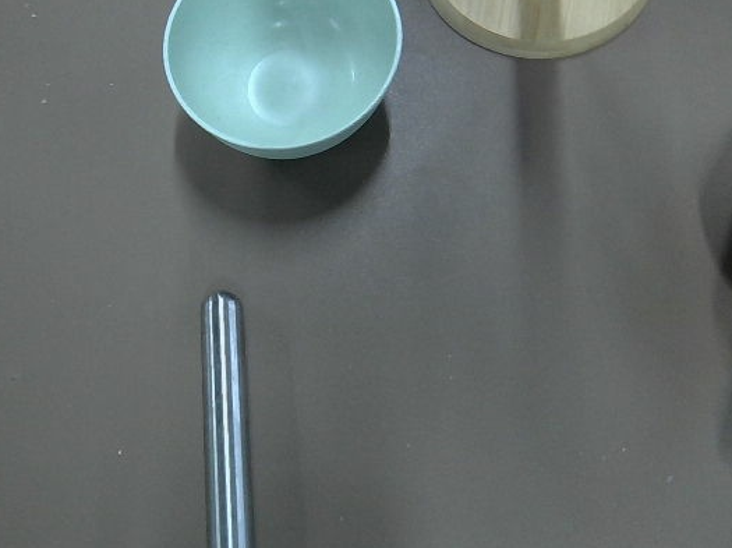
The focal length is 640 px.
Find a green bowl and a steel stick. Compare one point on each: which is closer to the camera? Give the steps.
Green bowl: at (283, 45), depth ≈ 41.1 cm
Steel stick: at (227, 445), depth ≈ 34.4 cm
Comparison: 34.4 < 41.1
Answer: steel stick
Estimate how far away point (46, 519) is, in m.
0.361
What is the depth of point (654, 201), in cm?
37.3
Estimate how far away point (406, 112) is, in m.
0.402
